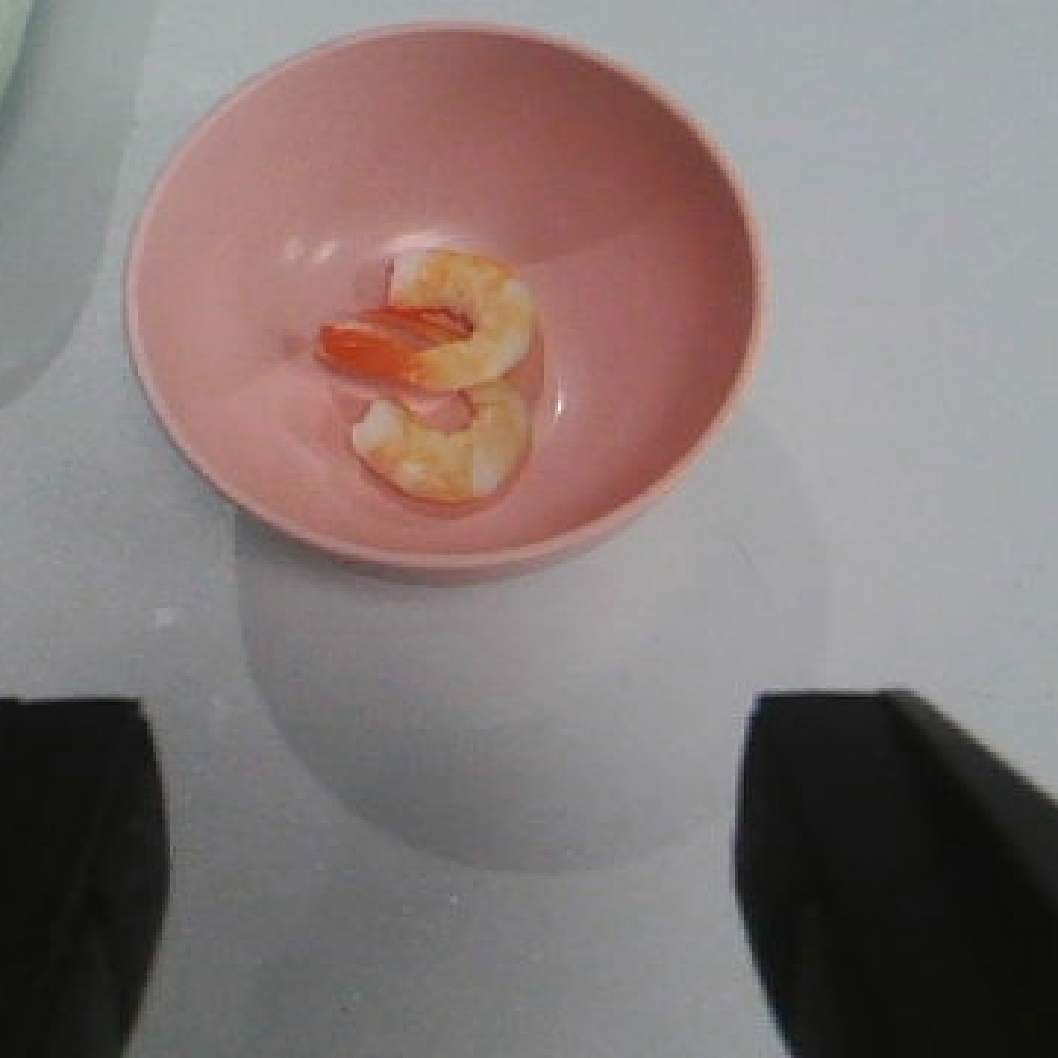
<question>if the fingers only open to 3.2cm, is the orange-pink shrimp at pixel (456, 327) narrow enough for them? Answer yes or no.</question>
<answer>No</answer>
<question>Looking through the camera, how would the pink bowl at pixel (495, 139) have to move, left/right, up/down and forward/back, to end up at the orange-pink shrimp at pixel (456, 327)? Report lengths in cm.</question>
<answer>0.9cm to the left, 4.5cm down and 0.1cm forward</answer>
